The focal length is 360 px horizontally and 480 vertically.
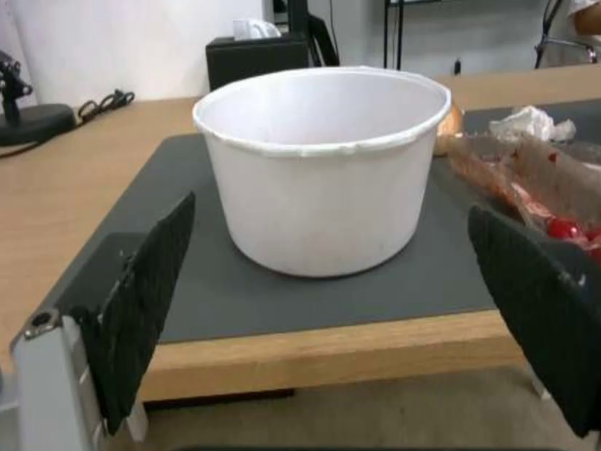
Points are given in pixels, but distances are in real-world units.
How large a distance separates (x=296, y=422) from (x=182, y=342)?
37.81 inches

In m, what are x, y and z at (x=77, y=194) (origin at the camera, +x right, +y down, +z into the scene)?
(-0.281, -0.029, 0.443)

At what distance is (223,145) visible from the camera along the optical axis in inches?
10.02

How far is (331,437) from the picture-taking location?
1.073 meters

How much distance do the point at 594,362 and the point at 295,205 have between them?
191 mm

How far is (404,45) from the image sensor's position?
2.826 metres

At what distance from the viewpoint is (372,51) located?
9.243 ft

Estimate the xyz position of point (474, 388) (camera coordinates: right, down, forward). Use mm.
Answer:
(577, 405, 1171)

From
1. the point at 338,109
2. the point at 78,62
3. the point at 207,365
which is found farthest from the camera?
the point at 78,62

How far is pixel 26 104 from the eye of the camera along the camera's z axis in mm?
776

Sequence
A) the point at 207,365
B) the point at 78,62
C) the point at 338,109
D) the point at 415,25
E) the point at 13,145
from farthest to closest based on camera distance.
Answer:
the point at 415,25 > the point at 78,62 > the point at 13,145 > the point at 338,109 > the point at 207,365

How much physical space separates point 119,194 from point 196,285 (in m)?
0.210

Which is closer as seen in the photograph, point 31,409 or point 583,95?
point 31,409

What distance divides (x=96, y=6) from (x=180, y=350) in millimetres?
735

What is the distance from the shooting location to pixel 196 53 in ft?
2.562

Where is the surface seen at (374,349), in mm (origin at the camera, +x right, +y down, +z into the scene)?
(50, 62, 239)

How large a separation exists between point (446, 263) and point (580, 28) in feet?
6.540

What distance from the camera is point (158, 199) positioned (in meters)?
0.412

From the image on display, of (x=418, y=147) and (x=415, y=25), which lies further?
(x=415, y=25)

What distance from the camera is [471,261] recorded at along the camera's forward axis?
0.967 feet

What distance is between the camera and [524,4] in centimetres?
274.6

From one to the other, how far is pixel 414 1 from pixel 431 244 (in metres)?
2.701

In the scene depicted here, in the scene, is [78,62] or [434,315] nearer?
[434,315]
